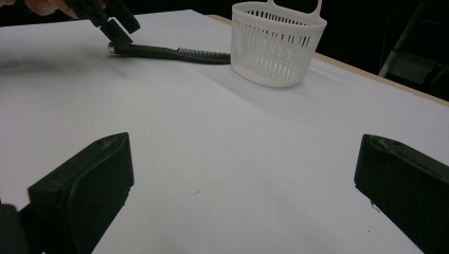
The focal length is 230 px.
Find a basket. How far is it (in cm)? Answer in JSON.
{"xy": [276, 32], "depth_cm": 29.4}
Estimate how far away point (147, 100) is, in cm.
29.4
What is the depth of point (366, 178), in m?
0.082
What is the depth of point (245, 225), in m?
0.173
